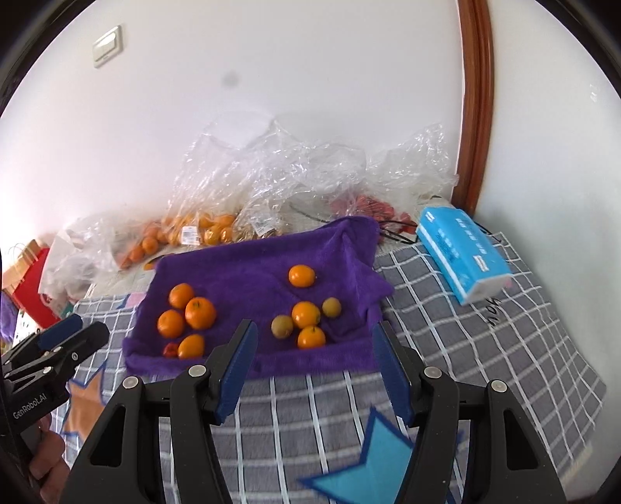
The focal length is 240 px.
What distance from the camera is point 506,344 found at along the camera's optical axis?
0.225m

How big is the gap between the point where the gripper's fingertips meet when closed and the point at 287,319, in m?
0.156

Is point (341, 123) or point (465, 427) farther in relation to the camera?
point (341, 123)

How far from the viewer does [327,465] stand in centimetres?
17.1

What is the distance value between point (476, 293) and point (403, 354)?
26.1 centimetres

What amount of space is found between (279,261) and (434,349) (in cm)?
26.4

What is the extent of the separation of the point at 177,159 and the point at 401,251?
1.591ft

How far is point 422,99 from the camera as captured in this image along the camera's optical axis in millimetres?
388

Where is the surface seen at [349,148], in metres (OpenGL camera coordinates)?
(0.045, 0.152, -0.285)

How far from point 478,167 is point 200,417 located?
645mm

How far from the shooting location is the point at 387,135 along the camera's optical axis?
44.4 centimetres

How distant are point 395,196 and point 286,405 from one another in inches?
15.95

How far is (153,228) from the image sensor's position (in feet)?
1.500

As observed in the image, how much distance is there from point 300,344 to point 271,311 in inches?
3.12

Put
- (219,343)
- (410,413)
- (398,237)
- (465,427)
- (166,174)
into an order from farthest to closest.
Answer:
(166,174), (398,237), (219,343), (465,427), (410,413)

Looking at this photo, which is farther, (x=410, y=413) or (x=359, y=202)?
(x=359, y=202)

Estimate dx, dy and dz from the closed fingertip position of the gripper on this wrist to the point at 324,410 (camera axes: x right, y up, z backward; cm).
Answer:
(0.9, -11.7, -8.8)

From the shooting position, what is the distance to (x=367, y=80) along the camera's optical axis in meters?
0.363

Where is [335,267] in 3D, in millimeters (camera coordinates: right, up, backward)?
(32, -5, -358)

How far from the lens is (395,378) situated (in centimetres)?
7.7

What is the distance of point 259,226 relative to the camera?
41.4cm

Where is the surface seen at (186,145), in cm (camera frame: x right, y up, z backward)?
(-27.0, 25.0, -40.5)

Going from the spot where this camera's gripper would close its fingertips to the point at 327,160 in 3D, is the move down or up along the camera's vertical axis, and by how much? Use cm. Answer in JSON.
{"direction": "up", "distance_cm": 18.4}

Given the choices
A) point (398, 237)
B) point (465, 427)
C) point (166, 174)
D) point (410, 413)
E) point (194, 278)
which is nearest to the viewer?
point (410, 413)

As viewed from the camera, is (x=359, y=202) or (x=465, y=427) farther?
(x=359, y=202)

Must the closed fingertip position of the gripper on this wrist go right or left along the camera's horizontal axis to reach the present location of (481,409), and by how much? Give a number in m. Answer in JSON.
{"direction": "right", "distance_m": 0.056}

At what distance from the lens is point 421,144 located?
1.256ft
